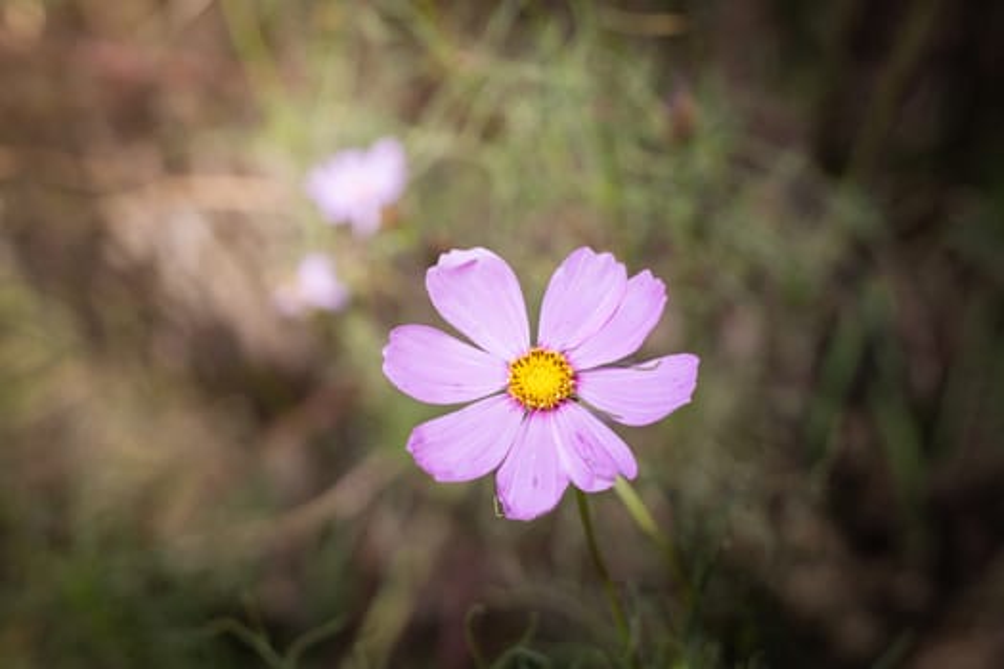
Does the thin plant stalk at (x=603, y=570) lie beyond 180 mm of the camera? True or false? Answer: True.
Does the flower petal at (x=440, y=366) lie beyond 500 mm of the camera? True or false? Answer: False.
Does the pink cosmos flower at (x=536, y=379) lie beyond 550 mm of the camera? True or false? Answer: False.
Does the blurred white flower at (x=360, y=184) lie beyond 280 mm of the camera? True or false? Answer: True.
Does the spot at pixel (x=532, y=503) lie beyond 200 mm of the camera? True or false? Answer: True.
Does the flower disc florets lie beyond 700 mm of the camera? True or false? Answer: False.
If you stretched a string from the flower disc florets at (x=542, y=379) straight to the flower petal at (x=440, y=366), how long would it be? Answer: 23 mm.
Judging from the image, how far is the blurred white flower at (x=360, y=184) from the thin plant stalk at (x=603, y=570)? Answer: 277 mm.
